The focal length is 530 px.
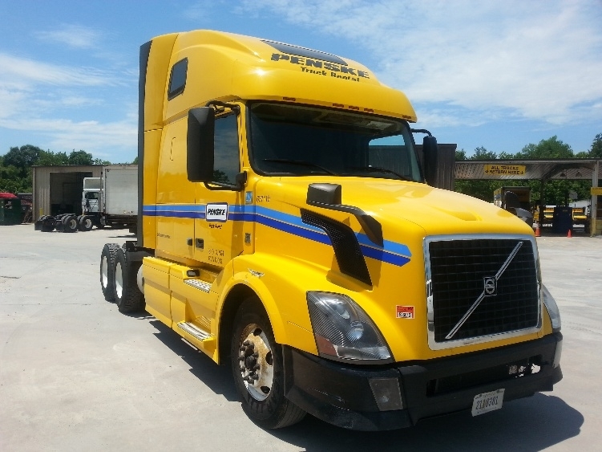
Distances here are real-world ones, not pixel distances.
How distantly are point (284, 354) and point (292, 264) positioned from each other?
0.69 meters

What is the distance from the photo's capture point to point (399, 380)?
10.8 feet

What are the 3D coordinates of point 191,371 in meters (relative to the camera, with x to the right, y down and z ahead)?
(-1.15, 1.52, 5.61)

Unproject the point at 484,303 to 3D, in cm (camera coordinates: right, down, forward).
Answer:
(126, 53, 367)

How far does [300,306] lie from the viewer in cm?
358

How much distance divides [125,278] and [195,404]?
3776 millimetres

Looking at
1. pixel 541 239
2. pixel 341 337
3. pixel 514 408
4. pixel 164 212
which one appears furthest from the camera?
pixel 541 239

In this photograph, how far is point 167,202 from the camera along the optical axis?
6281 millimetres

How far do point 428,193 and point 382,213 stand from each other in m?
0.98

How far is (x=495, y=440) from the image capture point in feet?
13.5

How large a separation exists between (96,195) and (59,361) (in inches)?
1175

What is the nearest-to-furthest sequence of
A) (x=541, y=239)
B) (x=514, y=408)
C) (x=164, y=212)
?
(x=514, y=408), (x=164, y=212), (x=541, y=239)

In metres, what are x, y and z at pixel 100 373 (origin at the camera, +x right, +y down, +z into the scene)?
(-2.05, 1.51, 5.47)

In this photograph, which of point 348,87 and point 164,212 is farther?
point 164,212

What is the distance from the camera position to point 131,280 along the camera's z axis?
314 inches

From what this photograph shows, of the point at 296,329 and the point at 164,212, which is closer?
the point at 296,329

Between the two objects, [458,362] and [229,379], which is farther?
[229,379]

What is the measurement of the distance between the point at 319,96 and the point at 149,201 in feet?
9.87

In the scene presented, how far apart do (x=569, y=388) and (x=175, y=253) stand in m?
4.39

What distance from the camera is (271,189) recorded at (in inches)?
171

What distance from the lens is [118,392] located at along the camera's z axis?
16.3ft

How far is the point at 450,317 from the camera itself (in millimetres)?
3520

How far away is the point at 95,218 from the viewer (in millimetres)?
33438
